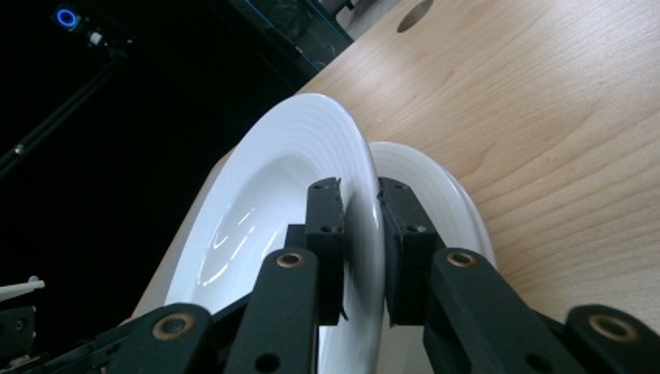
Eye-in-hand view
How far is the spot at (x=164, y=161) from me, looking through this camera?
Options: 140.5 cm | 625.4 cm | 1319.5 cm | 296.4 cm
140.5 cm

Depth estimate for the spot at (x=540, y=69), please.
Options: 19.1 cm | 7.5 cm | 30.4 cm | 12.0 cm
19.1 cm

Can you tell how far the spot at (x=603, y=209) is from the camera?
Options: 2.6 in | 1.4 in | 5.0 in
5.0 in

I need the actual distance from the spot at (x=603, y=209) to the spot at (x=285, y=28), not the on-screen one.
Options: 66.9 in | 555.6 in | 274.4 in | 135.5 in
66.9 in

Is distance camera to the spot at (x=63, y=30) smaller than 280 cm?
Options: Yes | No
Yes

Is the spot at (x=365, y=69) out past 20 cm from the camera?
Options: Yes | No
Yes

